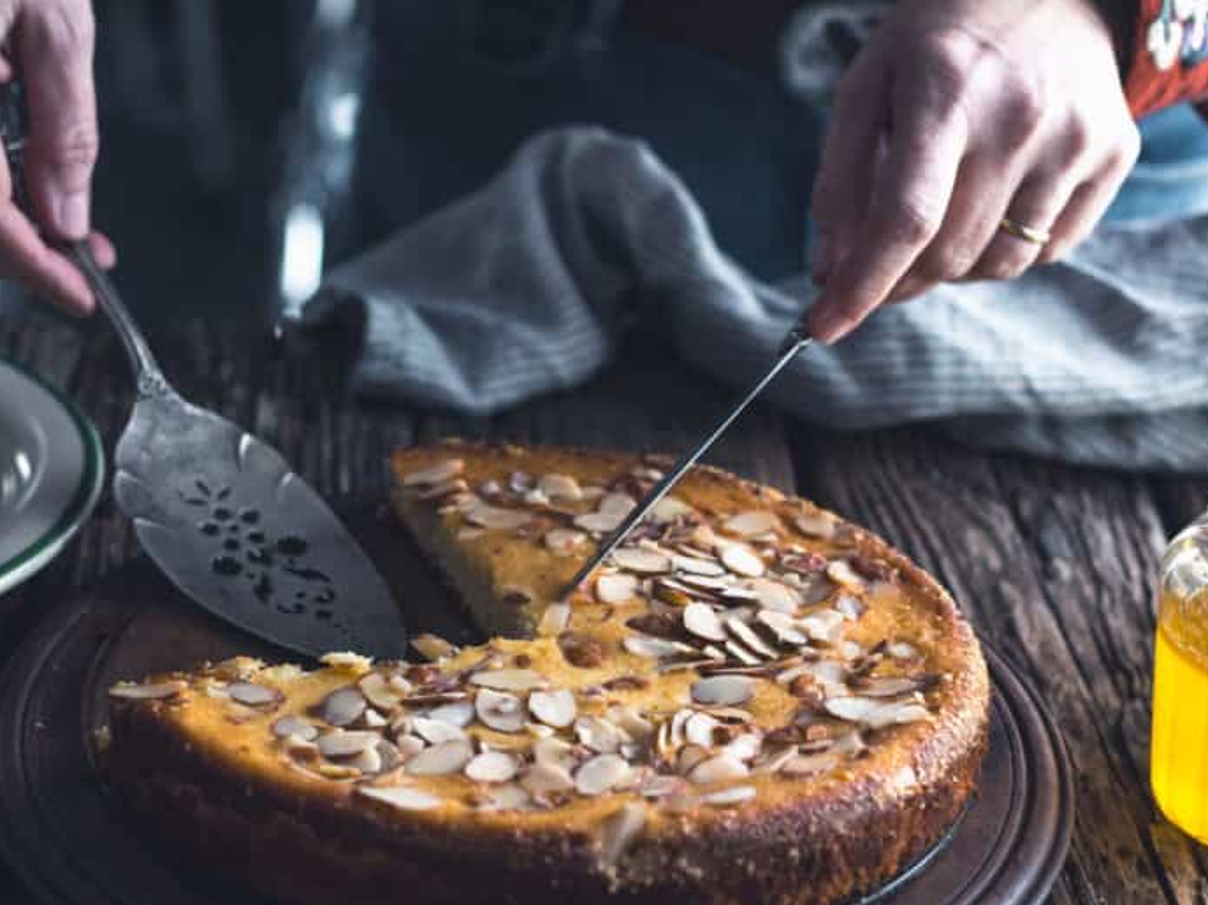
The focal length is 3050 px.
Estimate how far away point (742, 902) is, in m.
0.756
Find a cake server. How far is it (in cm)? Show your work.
Position in the image: (227, 498)
Endpoints: (0, 99), (373, 654)
Size in pixels = √((373 − 0)² + (654 − 99)²) = 669 px
Actual size ≈ 19.6 cm
Depth = focal length × actual size ÷ size in pixels = 3050 × 19.6 ÷ 669 = 89.4 cm
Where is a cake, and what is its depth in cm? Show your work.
Position in the image: (584, 723)
Endpoints: (115, 781), (980, 672)
Size in pixels = √((980 − 115)² + (781 − 672)²) = 872 px
Actual size ≈ 22.5 cm
Depth = focal length × actual size ÷ size in pixels = 3050 × 22.5 ÷ 872 = 78.7 cm
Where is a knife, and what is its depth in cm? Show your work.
Position in the image: (691, 457)
Endpoints: (561, 594), (807, 333)
Size in pixels = √((807 − 561)² + (594 − 333)²) = 359 px
Actual size ≈ 10.4 cm
Depth = focal length × actual size ÷ size in pixels = 3050 × 10.4 ÷ 359 = 88.4 cm
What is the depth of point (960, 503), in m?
0.999
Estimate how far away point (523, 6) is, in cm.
116.7
